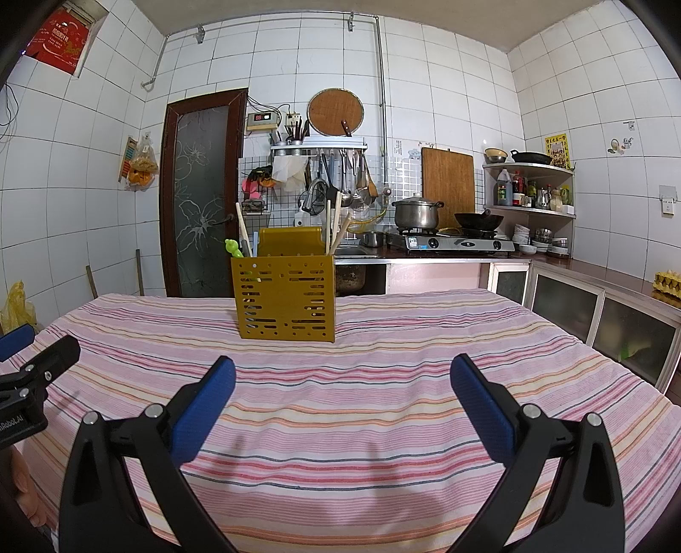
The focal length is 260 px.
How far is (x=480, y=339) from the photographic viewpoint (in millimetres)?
351

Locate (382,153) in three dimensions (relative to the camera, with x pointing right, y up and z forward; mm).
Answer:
(270, 832, 1578)

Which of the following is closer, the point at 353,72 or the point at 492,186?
the point at 353,72

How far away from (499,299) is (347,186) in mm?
1243

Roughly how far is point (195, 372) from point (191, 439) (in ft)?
0.868

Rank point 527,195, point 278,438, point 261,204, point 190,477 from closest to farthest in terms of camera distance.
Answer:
point 190,477, point 278,438, point 261,204, point 527,195

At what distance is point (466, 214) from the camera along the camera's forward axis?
4.580 feet

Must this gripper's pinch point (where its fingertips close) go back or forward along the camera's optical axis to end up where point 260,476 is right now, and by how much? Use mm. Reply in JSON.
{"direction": "forward", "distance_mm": 20}

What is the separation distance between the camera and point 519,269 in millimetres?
1257

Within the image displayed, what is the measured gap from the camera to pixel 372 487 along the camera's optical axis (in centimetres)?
14.4

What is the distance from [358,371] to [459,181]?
1.793 m

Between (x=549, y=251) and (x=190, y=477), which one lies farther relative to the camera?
(x=549, y=251)

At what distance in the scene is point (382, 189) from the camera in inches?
63.07

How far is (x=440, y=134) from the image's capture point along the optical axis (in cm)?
159.5

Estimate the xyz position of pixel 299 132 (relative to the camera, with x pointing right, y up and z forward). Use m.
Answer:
(-0.262, 0.923, 1.456)

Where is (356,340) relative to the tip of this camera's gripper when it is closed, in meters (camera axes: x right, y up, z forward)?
(0.021, -0.054, 0.248)

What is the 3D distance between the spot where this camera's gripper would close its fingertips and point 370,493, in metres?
0.116

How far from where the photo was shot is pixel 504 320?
406 mm

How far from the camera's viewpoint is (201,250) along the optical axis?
1625 mm

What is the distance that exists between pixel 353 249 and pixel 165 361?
1.251 meters

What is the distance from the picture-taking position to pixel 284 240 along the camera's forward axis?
43.0 centimetres

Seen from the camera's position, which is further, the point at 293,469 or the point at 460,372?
the point at 293,469

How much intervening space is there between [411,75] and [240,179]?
1.462 meters

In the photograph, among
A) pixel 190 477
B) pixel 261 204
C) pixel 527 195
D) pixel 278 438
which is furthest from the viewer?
pixel 527 195

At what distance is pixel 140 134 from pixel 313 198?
151.5 cm

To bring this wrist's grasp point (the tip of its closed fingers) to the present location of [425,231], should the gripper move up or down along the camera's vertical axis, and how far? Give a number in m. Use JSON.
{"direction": "up", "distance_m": 0.294}

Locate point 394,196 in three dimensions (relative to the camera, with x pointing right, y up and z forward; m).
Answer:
(0.346, 0.543, 1.634)
